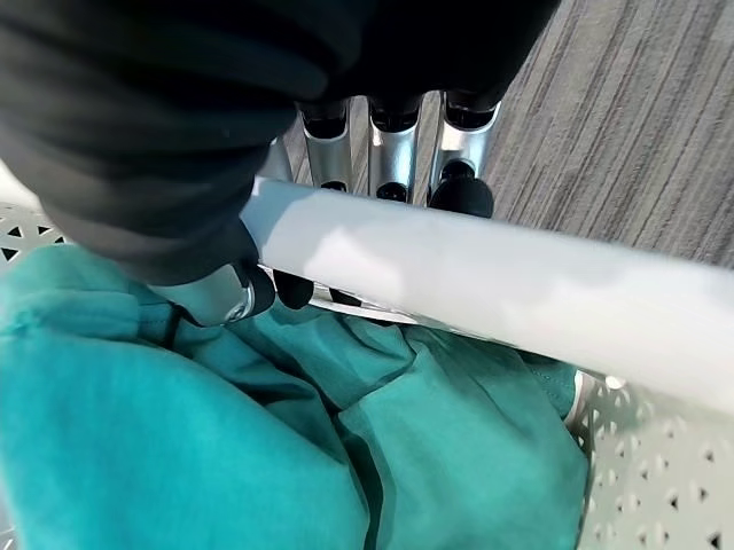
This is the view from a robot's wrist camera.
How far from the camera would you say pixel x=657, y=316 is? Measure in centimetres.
6.7
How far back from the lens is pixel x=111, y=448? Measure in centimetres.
8.8
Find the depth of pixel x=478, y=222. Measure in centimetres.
7.7
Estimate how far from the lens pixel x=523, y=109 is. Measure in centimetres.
67.6
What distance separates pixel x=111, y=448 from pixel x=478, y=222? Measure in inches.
4.0
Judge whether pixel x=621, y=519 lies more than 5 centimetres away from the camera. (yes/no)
Yes
